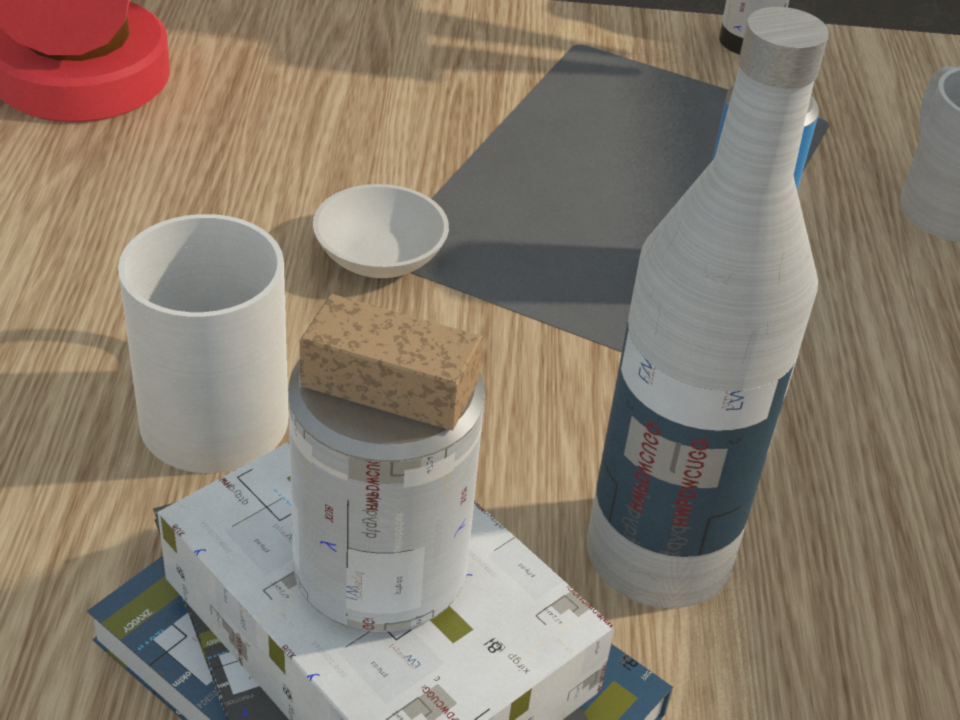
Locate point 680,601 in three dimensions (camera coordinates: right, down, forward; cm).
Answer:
(9.9, 11.9, 69.2)

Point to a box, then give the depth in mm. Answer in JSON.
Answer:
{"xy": [348, 673], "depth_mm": 559}

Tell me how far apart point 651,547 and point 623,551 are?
0.71 inches

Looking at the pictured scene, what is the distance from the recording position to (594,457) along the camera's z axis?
2.517 feet

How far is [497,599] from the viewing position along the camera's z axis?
0.591 meters

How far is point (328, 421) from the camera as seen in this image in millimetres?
507

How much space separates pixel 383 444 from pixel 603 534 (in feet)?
0.717

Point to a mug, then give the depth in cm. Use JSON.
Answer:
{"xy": [207, 358], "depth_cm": 68.3}

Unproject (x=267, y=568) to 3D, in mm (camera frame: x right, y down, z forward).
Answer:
(-90, 88, 594)

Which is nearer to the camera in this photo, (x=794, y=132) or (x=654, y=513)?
(x=794, y=132)

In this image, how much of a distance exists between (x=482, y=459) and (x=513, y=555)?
0.507 ft

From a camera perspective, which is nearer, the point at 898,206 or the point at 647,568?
the point at 647,568

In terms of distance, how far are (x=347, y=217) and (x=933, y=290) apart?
1.238 ft

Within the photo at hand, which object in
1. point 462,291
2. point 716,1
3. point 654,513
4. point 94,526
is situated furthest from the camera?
point 716,1

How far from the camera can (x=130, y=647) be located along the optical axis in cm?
62.8

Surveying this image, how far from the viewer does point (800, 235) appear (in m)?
0.569

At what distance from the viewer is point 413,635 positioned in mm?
574

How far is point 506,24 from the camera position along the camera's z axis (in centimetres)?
110.8

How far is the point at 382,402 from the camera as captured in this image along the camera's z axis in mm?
510
